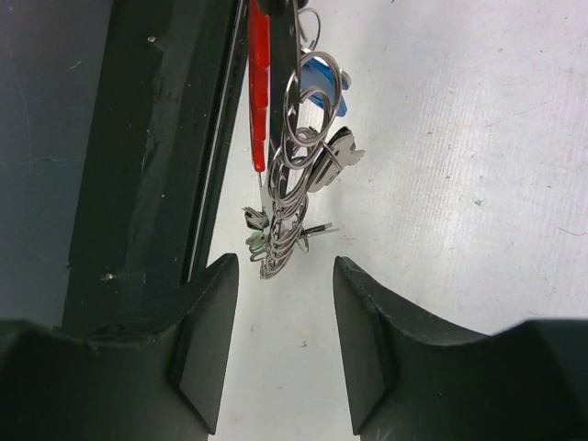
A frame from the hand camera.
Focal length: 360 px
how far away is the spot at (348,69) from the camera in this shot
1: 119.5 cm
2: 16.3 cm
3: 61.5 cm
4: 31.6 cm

4

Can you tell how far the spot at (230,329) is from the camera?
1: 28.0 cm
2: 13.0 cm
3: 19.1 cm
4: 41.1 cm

2

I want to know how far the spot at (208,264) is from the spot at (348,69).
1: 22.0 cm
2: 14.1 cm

1

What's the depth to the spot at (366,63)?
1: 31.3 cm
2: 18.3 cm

1

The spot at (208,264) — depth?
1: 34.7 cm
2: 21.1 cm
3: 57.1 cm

1

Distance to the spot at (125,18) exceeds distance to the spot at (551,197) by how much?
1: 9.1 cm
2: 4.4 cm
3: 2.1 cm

1

